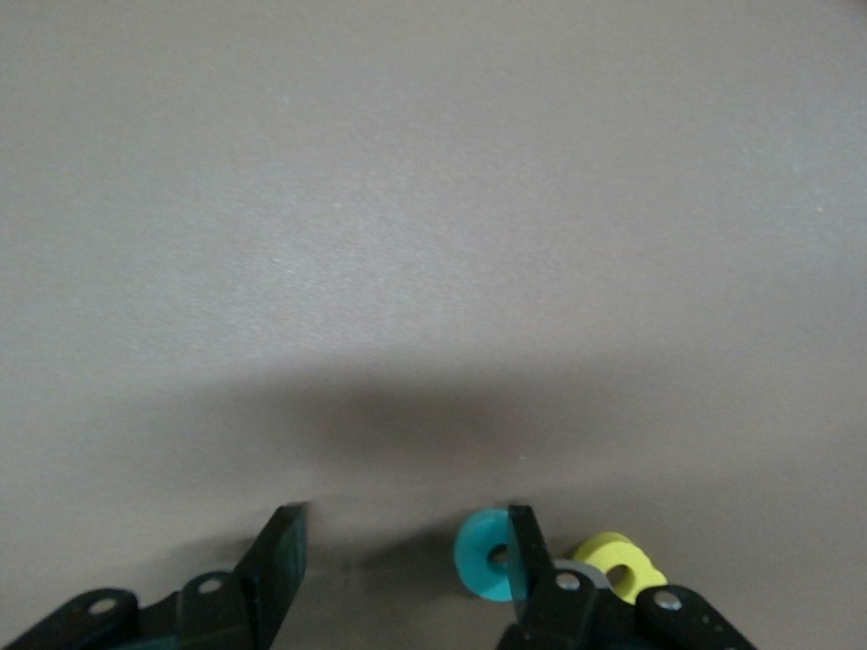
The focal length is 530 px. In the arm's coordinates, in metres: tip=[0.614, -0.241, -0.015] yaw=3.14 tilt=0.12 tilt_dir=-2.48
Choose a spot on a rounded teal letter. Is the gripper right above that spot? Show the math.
Rounded teal letter: pixel (484, 554)
Where the gripper would land: (404, 529)
Offset right in the picture ≈ 0.023 m
Offset up in the picture ≈ -0.004 m
Picture right, in the arm's axes = (cos(yaw), sin(yaw)) = (cos(3.14), sin(3.14)) = (-1.000, 0.002)
Picture up, in the arm's axes = (-sin(yaw), cos(yaw)) = (-0.002, -1.000)
Move = offset right × picture right + offset up × picture up = 0.023 × (-1.000, 0.002) + (-0.004) × (-0.002, -1.000) = (-0.023, 0.004) m
Target = tip + move = (0.614, -0.241) + (-0.023, 0.004) = (0.591, -0.237) m
Distance to move = √((-0.023)² + 0.004²) = 0.023 m
Lined up (within 0.02 m)? 0.023 ≥ 0.02, so no
